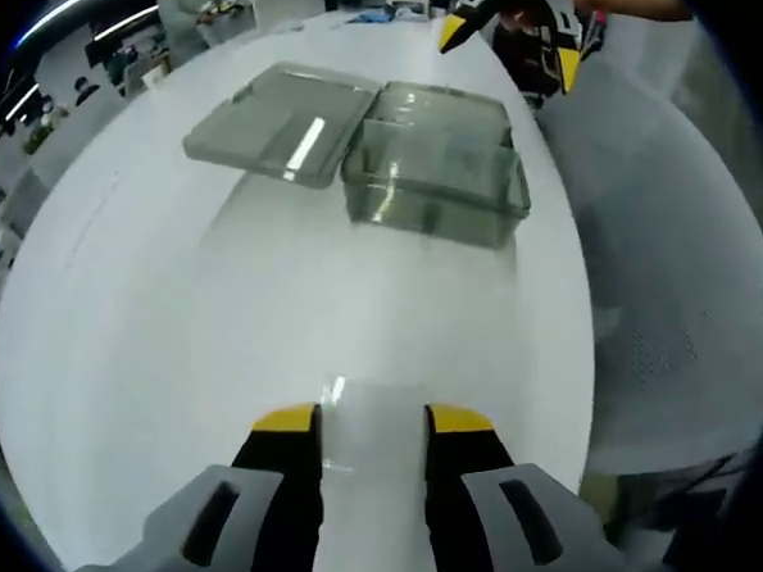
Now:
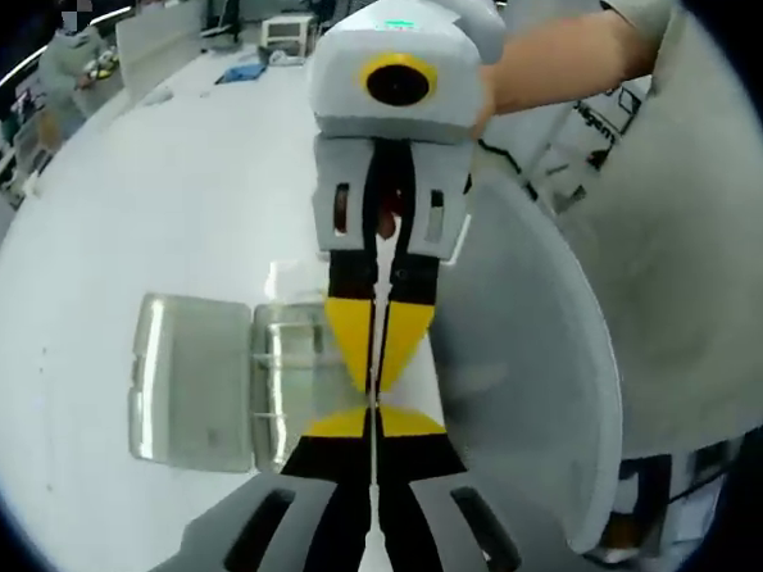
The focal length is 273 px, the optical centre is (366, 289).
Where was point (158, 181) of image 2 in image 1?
[293, 61]
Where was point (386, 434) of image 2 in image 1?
on the gripper
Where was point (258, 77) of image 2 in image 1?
[386, 23]
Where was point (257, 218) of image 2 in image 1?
[391, 76]
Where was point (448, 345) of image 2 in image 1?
[577, 195]
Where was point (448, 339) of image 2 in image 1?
[576, 189]
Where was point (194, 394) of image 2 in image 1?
[296, 121]
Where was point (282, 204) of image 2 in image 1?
[416, 74]
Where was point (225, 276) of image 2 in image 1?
hidden
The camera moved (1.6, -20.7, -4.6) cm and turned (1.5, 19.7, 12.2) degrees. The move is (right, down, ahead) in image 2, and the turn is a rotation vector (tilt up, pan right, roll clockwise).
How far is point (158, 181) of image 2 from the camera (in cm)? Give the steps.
In image 1: (293, 61)
Lens distortion: too large to triangulate
Depth ~ 36.7 cm
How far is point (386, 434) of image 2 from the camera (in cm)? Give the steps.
In image 1: it moves with the camera, so can't triangulate
Depth ~ 8.2 cm
